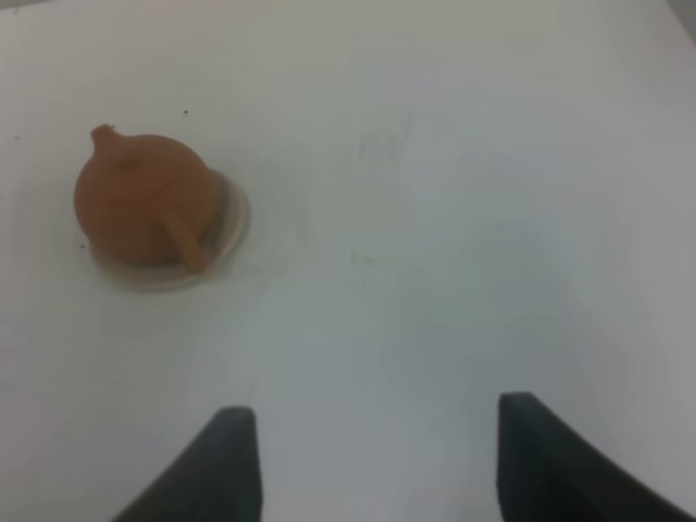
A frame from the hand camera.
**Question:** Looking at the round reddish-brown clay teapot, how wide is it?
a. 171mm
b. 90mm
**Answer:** b

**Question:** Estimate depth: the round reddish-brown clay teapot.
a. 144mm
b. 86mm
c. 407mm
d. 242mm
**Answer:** c

